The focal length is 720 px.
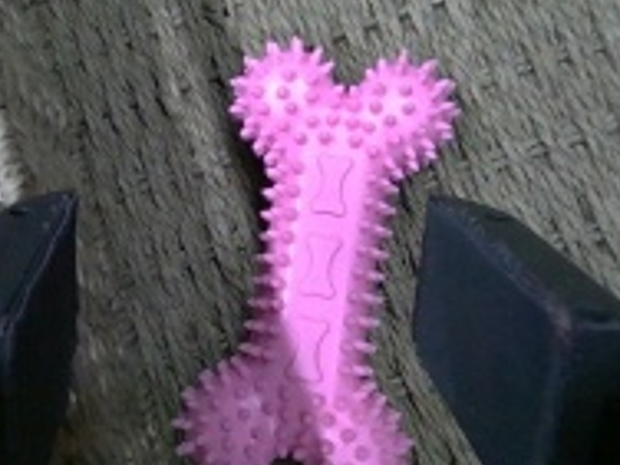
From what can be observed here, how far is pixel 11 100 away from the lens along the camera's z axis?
15.1cm

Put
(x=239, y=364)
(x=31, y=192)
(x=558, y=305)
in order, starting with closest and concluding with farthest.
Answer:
(x=558, y=305) < (x=31, y=192) < (x=239, y=364)

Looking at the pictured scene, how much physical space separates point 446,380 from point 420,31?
14.0 centimetres

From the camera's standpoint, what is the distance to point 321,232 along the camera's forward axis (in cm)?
18.2

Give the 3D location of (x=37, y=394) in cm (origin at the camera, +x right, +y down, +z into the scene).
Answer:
(-3.0, 1.8, 7.6)

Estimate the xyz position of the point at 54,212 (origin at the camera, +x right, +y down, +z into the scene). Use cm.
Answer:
(-3.4, -0.3, 9.1)

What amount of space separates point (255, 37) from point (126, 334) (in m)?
0.097

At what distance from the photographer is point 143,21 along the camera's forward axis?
0.215 m

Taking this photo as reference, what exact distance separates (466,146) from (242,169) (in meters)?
0.064

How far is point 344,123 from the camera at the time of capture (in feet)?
0.608

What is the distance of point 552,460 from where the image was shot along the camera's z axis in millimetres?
80

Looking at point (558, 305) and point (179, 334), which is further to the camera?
point (179, 334)

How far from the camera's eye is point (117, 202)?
0.210 m

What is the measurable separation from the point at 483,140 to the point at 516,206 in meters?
0.021

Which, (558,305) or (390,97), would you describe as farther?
(390,97)

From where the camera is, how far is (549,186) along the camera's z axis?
0.704ft

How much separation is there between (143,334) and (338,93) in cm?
8.8

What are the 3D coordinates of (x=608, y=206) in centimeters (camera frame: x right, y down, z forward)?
(8.0, -0.8, 21.4)

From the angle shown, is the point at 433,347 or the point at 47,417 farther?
the point at 433,347

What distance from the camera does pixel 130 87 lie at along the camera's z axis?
0.214 metres

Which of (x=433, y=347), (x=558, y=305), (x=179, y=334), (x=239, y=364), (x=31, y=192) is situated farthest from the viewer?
(x=179, y=334)

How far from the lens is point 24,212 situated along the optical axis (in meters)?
0.089

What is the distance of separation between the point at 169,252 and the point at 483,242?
13.1 centimetres
